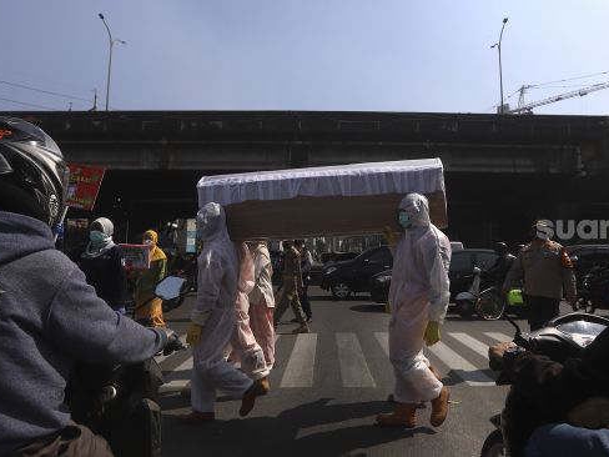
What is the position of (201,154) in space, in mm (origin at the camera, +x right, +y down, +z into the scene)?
(-4806, -3478, 25926)

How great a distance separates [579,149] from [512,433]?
26867mm

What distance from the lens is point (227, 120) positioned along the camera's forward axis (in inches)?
999

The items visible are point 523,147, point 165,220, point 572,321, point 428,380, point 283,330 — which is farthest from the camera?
point 165,220

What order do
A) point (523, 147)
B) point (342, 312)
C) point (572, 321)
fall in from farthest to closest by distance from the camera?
point (523, 147), point (342, 312), point (572, 321)

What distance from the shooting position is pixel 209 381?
16.5ft

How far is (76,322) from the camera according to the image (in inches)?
64.5

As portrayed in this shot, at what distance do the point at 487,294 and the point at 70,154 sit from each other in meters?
25.6

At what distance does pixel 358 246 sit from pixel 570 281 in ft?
231

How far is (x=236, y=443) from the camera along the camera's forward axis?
15.1ft

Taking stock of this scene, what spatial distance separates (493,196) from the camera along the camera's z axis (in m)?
35.7

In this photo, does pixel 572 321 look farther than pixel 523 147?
No

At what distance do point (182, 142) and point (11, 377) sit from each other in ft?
82.7

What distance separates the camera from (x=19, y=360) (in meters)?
1.53

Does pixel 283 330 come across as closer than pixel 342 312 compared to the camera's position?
Yes

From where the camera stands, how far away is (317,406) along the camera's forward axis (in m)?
5.66

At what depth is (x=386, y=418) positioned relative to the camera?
494 cm

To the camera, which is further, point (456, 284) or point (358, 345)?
point (456, 284)

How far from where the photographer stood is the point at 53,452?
62.0 inches

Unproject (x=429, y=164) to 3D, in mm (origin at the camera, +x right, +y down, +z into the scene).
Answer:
(1288, -660, 5575)

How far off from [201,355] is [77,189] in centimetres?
918

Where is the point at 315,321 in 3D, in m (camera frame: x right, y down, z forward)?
(0.25, 2.16, 12.73)

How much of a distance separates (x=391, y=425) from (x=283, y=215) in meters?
2.50
